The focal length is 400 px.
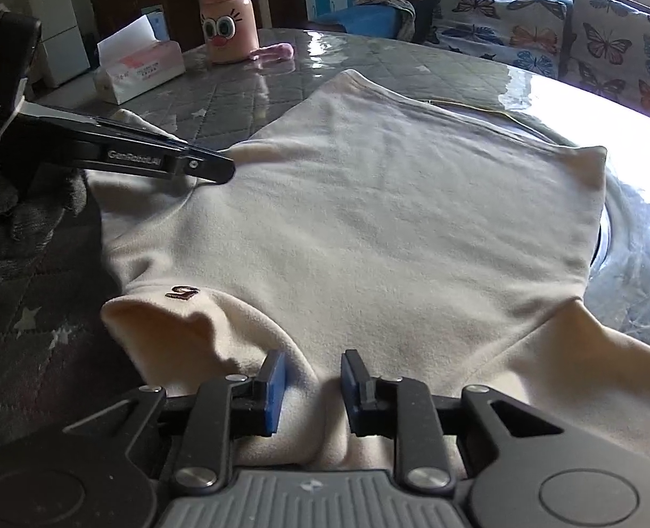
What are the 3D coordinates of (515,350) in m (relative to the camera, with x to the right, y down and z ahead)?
(0.088, 0.039, 0.164)

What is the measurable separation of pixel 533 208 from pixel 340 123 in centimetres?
19.0

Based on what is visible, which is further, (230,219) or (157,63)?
(157,63)

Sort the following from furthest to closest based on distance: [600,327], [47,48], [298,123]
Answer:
[47,48] → [298,123] → [600,327]

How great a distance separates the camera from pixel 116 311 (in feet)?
0.484

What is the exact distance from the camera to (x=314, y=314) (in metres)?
0.195

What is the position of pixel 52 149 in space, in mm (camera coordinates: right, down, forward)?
(-141, -60, 164)

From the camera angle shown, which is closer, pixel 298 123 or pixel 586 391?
pixel 586 391

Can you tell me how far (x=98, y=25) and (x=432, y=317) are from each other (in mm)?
5202

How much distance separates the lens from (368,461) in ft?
0.417

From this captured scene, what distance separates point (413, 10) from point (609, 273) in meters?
1.705

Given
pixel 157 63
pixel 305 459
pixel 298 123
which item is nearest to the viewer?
pixel 305 459

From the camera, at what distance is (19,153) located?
157 millimetres

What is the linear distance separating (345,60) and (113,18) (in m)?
4.593

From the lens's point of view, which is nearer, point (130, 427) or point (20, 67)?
point (130, 427)

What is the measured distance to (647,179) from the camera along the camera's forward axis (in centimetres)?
27.6

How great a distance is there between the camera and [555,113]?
0.368 m

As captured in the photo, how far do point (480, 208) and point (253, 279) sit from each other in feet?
0.524

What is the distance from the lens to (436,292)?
8.06 inches

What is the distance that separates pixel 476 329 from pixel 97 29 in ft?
17.150

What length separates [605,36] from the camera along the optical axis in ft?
3.578

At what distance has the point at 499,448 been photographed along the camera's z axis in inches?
2.42

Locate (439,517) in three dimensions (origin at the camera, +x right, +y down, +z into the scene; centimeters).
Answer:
(1.7, 3.7, 4.8)
